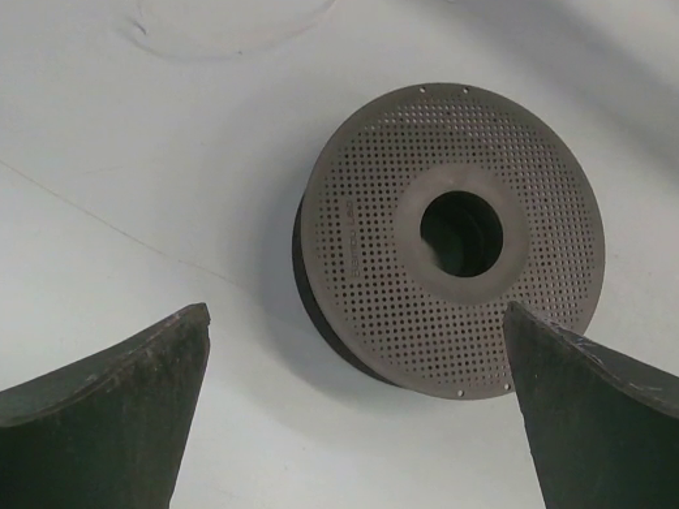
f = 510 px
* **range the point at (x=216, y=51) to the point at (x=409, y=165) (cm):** 17.4
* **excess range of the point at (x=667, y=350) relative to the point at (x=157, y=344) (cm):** 28.3
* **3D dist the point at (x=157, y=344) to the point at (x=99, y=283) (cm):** 24.5
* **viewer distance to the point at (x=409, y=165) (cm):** 31.3
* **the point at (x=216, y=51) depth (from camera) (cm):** 37.5
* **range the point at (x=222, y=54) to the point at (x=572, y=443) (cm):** 35.7
